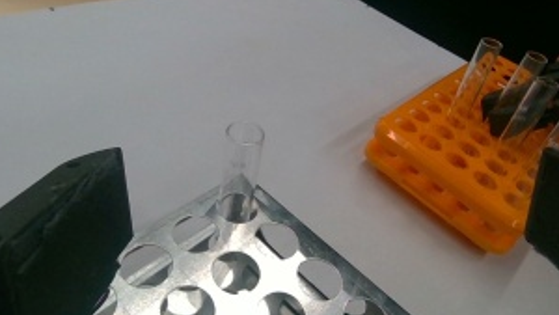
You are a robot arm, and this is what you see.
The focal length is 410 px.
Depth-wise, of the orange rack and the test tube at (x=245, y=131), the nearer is the test tube.
